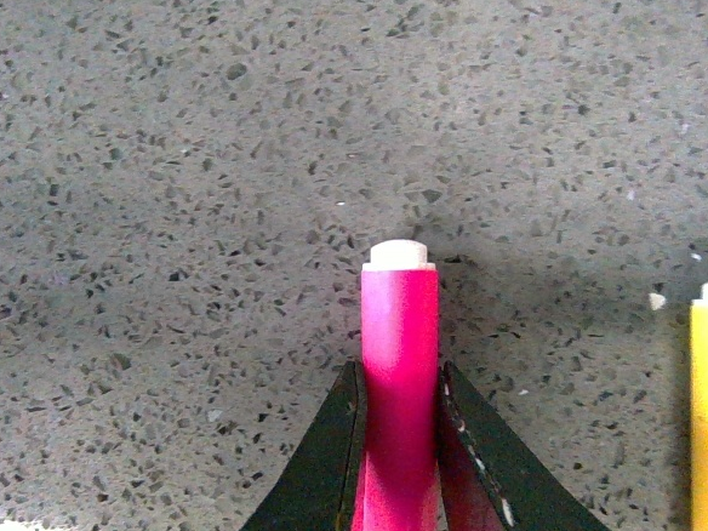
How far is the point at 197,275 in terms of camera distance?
10.8cm

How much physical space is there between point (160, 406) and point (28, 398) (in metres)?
0.031

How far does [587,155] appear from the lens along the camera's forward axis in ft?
0.358

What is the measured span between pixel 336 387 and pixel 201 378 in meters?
0.036

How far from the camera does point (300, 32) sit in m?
0.112

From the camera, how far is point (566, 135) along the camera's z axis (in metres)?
0.109

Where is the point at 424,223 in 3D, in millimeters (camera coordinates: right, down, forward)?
(16, -9, 108)

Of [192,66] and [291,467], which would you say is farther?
[192,66]

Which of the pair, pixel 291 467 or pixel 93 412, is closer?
pixel 291 467

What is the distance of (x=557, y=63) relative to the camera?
0.111 m

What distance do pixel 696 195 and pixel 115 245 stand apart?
0.131 m

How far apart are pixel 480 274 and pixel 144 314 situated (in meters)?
0.076

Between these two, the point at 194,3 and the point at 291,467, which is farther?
the point at 194,3

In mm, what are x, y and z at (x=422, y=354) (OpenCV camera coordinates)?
(13, 17, 90)

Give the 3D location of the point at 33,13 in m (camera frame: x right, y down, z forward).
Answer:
(-0.077, -0.060, 0.114)

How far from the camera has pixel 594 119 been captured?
110 mm

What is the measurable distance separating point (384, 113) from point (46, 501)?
11.6 cm

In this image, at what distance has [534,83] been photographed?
4.35 inches

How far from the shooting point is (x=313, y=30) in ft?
0.367

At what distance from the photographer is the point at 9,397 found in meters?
0.107
